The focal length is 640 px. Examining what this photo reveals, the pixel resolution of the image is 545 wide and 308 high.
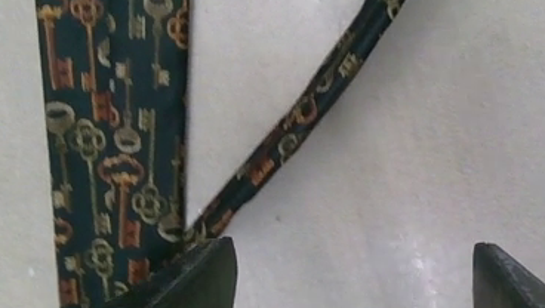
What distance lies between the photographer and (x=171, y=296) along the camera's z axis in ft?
0.365

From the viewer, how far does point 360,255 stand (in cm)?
21.5

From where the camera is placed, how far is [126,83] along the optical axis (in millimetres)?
213

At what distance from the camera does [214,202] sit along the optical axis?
8.66 inches

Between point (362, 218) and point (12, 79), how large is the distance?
0.400 feet

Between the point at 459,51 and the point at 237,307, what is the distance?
0.378ft

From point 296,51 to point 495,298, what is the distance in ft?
0.368

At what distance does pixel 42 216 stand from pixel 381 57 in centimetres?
12.7

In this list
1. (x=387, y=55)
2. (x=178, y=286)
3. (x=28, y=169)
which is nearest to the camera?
(x=178, y=286)

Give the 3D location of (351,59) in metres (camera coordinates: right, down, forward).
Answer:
(0.025, -0.030, 0.201)

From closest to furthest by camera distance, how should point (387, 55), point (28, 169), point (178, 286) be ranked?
point (178, 286) → point (387, 55) → point (28, 169)

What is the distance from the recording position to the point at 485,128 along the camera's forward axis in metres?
0.198

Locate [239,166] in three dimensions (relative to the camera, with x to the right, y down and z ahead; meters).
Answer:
(-0.010, 0.004, 0.216)

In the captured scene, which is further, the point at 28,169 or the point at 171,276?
the point at 28,169

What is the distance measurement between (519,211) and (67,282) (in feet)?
0.513

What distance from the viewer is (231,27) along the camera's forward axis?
206mm

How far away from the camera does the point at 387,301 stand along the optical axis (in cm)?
21.7

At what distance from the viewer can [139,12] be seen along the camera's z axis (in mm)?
207

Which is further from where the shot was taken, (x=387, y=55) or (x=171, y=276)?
(x=387, y=55)

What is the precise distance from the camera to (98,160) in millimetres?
223

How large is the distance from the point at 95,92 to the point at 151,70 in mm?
21

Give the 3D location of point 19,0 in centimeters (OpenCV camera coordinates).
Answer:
(-7.8, -4.8, 21.6)
